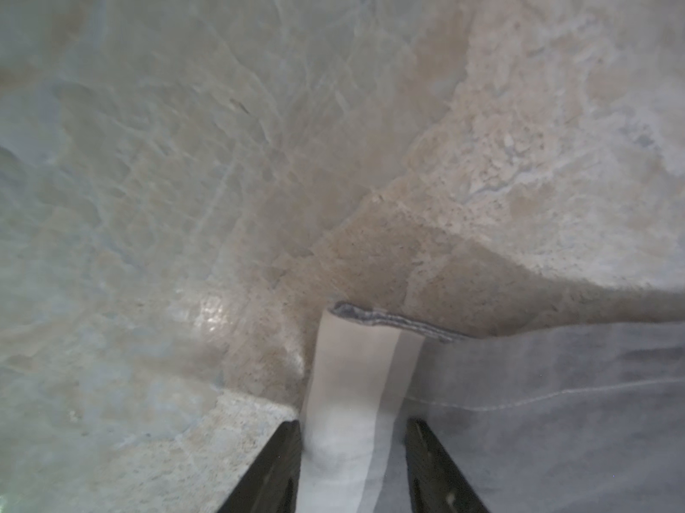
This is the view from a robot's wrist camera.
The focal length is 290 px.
the pillowcase seen at (579, 422) depth (from camera) = 10 cm.
the surface at (91, 223) depth (from camera) = 8 cm.
the surface at (286, 73) depth (from camera) = 7 cm.
the surface at (641, 125) depth (from camera) = 8 cm.
the surface at (469, 477) depth (from camera) = 10 cm.
the surface at (341, 47) depth (from camera) = 7 cm.
